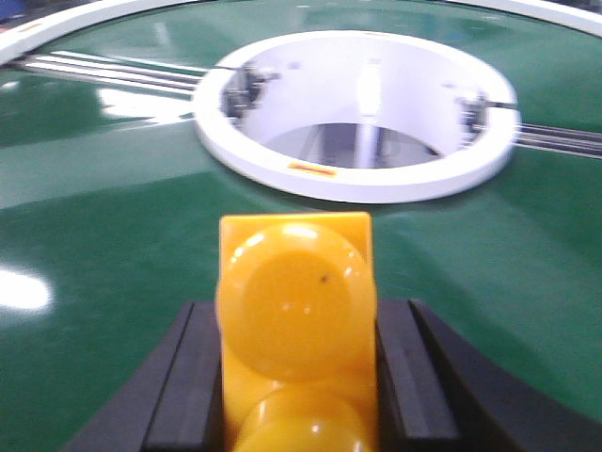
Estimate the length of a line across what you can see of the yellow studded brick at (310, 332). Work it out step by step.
True span ~ 3.3 cm
Edges: (220, 333), (376, 332)
Apparent span = sqrt((376 - 220)**2 + (333 - 332)**2) = 156 px
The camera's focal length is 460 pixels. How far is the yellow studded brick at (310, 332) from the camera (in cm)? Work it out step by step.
Depth = focal length * true span / apparent span = 460 * 3.3 / 156 = 9.7 cm
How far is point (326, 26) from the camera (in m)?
1.32
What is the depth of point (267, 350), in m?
0.09
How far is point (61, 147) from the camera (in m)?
0.78
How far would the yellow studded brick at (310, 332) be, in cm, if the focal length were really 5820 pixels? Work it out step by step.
Depth = focal length * true span / apparent span = 5820 * 3.3 / 156 = 123.1 cm
